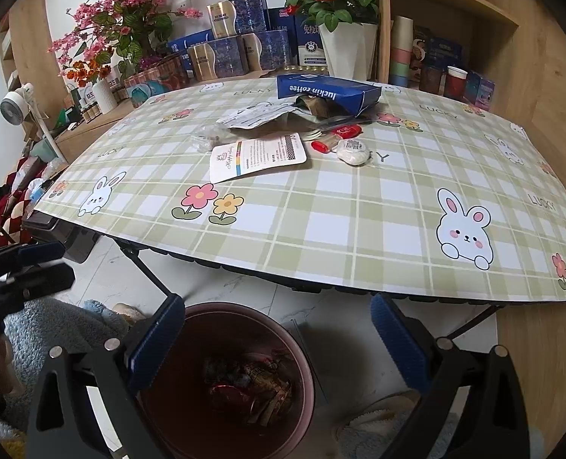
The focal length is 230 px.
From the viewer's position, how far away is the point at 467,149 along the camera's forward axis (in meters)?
0.270

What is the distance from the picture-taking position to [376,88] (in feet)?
1.030

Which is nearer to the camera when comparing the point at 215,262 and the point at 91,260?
the point at 215,262

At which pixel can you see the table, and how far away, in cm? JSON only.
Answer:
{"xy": [354, 231], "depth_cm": 19.0}

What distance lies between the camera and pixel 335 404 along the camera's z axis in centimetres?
46.2

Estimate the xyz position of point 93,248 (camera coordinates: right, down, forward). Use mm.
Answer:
(-932, 93, 867)

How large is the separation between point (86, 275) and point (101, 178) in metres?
0.807

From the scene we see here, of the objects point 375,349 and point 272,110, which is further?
point 375,349

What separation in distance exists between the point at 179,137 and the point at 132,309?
591mm

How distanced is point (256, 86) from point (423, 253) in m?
0.523

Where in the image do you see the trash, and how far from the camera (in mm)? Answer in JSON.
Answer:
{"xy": [258, 159], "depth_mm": 246}

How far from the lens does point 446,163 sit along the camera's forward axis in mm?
246

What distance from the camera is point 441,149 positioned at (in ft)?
0.871

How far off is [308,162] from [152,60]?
1078 mm

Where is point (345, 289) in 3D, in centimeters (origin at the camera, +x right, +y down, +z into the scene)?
(4.6, 4.4, 16.3)

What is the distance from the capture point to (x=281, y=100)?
1.314 ft

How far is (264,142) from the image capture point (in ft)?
0.879

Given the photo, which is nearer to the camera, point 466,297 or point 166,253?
point 466,297

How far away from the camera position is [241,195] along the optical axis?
23.1 cm
